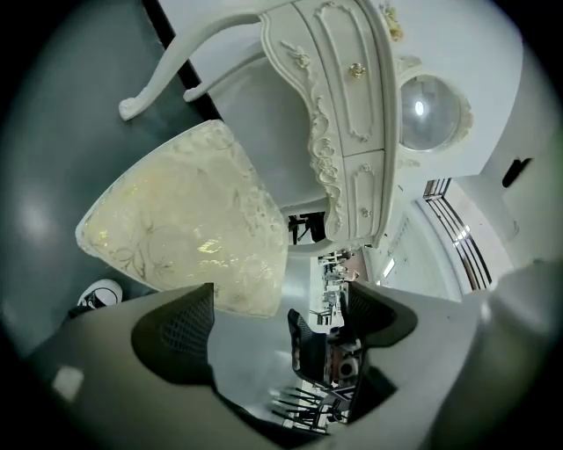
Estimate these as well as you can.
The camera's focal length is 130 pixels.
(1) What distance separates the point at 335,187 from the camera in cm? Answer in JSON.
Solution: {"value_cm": 38.5}
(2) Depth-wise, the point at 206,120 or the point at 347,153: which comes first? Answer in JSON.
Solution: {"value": "point at 347,153"}
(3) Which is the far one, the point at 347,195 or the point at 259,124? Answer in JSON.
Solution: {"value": "point at 259,124"}
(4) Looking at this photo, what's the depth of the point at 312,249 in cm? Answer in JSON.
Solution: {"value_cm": 66.5}
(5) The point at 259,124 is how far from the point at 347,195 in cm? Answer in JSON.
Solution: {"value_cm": 58.0}
